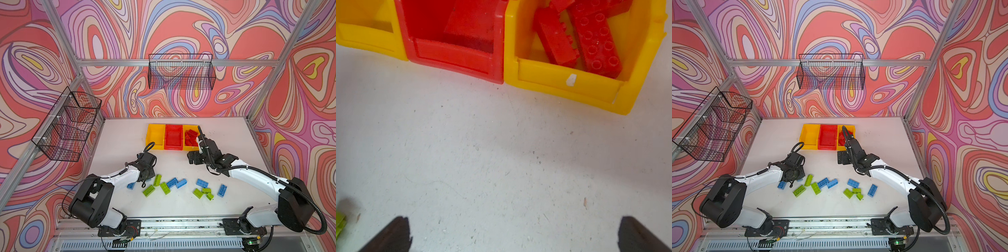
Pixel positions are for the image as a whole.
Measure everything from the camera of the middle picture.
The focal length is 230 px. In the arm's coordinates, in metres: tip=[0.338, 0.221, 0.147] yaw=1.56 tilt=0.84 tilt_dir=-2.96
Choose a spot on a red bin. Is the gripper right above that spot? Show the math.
Red bin: at (452, 64)
Where the gripper would land: (539, 206)
Offset right in the image ~ -0.083 m
Offset up in the image ~ 0.134 m
Image right, in the arm's axes = (cos(yaw), sin(yaw)) = (cos(1.56), sin(1.56)) = (0.011, 1.000)
Image up, in the arm's axes = (-sin(yaw), cos(yaw)) = (-1.000, 0.011)
Move = offset right * image right + offset up * image up = -0.083 * (0.011, 1.000) + 0.134 * (-1.000, 0.011) = (-0.135, -0.082) m
Goal = tip + move = (0.338, 0.221) + (-0.135, -0.082) = (0.203, 0.139) m
Length of the move = sqrt((-0.135)**2 + (-0.082)**2) = 0.158 m
Lined up (within 0.02 m)? 0.158 >= 0.02, so no
